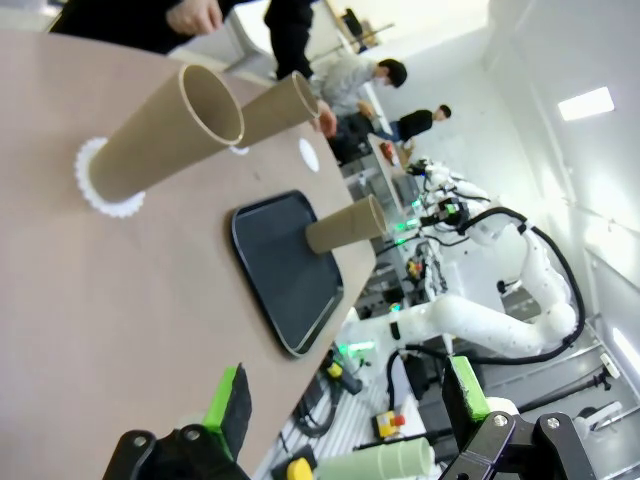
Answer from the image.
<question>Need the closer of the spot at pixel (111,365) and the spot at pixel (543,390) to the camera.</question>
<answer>The spot at pixel (111,365)</answer>
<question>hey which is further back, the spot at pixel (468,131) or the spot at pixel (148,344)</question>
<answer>The spot at pixel (468,131)</answer>
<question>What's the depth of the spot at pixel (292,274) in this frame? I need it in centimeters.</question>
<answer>Approx. 65.9 centimeters</answer>
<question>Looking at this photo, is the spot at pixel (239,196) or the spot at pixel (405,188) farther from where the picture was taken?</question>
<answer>The spot at pixel (405,188)</answer>
